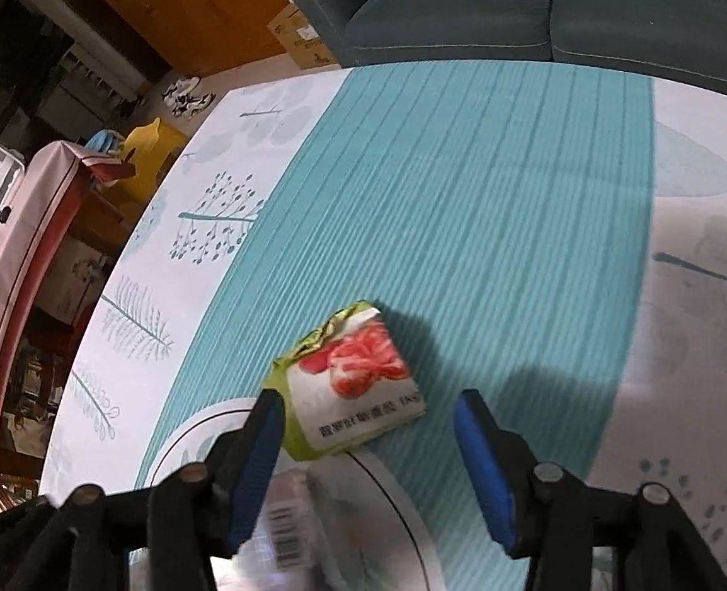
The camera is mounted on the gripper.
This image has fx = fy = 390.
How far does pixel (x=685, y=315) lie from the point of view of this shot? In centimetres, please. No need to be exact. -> Approximately 12 cm
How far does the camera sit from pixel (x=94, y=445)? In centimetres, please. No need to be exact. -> Approximately 25 cm
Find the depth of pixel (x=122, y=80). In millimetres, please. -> Approximately 2830 mm
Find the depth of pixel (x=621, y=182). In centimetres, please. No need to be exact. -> Approximately 15 cm
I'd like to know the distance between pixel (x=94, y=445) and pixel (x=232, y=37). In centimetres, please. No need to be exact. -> Approximately 237 cm
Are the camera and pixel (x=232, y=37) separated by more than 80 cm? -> Yes
